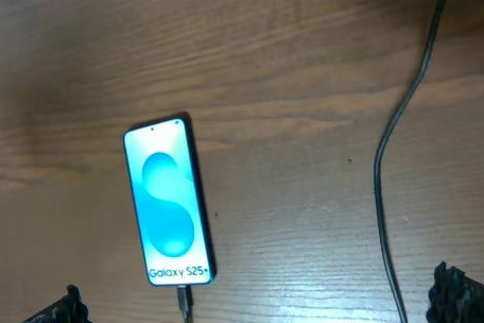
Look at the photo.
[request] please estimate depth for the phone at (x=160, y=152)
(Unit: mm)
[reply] 327 mm
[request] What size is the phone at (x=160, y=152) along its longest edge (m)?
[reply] 0.158 m
